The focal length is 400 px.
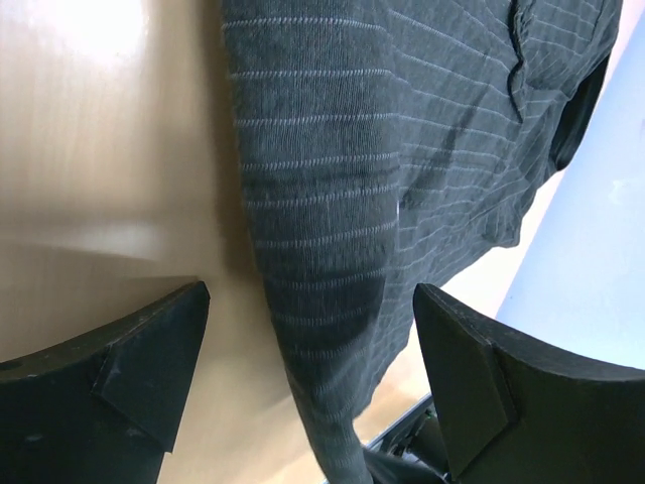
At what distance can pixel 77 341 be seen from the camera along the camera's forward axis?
3.56 inches

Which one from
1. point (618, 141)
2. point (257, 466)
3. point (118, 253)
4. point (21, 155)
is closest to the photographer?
point (21, 155)

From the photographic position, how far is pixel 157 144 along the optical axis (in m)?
0.111

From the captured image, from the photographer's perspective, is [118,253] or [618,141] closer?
[118,253]

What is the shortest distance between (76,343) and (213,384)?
97 mm

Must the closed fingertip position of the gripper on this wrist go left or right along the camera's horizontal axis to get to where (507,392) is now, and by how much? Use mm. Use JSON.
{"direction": "right", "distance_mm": 40}

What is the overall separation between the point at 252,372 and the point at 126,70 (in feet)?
0.480

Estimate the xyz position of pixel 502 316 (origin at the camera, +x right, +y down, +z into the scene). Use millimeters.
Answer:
(349, 135, 773)

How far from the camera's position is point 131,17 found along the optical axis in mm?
93

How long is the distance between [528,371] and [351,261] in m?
0.061

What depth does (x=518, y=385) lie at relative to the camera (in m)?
0.070

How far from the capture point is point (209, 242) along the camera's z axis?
0.140 m

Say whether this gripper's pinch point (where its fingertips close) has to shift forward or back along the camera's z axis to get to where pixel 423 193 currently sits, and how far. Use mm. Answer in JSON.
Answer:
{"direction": "forward", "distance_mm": 50}

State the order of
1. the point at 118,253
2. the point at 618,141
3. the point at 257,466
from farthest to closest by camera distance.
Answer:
the point at 618,141 → the point at 257,466 → the point at 118,253

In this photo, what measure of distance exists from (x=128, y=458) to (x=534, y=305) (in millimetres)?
783

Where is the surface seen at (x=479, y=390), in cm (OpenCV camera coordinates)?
(3.5, 3.2, 8.8)

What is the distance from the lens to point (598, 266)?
2.204ft

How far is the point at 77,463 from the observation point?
7.4 centimetres

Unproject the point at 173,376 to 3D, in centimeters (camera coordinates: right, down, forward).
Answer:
(-4.5, 3.8, 11.7)

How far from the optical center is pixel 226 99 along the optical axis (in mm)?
121

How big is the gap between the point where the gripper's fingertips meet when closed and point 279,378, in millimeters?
92

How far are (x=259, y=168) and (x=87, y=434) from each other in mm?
70

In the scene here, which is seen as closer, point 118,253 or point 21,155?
point 21,155

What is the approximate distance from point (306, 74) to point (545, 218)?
2.404ft

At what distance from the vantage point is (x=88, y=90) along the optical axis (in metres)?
0.092

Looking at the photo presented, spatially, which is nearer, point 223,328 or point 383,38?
point 383,38

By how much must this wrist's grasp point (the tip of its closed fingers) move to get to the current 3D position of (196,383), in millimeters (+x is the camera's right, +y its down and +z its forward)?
(-49, 42, 18)
